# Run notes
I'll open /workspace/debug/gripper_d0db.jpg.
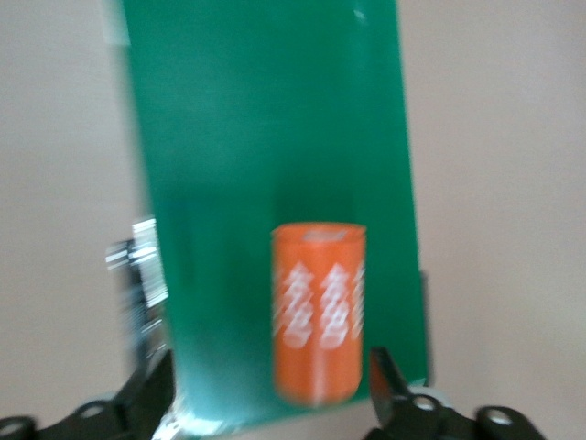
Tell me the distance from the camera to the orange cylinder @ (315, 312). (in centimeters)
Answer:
Approx. 15.6 cm
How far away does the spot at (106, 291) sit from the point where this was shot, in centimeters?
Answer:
Approx. 24.9 cm
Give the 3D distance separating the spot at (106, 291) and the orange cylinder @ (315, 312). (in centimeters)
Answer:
Approx. 17.1 cm
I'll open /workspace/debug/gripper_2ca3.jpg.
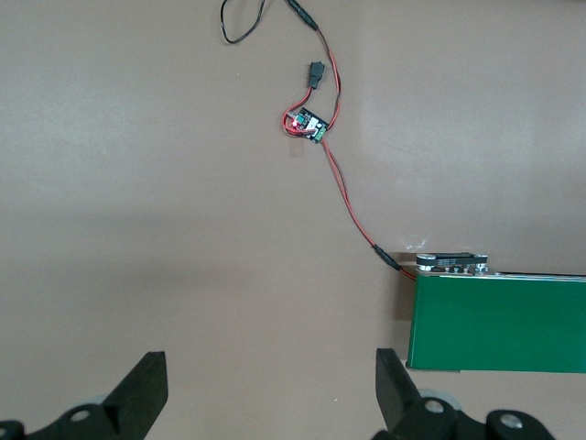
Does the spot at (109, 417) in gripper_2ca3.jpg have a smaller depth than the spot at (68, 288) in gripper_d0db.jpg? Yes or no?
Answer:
Yes
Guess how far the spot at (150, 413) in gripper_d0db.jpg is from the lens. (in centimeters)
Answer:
Approx. 12.6 cm
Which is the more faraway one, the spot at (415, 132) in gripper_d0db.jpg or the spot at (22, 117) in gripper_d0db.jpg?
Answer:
The spot at (415, 132) in gripper_d0db.jpg
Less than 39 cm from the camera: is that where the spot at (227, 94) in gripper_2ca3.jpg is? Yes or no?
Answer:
No
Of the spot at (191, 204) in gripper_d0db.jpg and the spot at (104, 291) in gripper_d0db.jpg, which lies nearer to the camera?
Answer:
The spot at (191, 204) in gripper_d0db.jpg
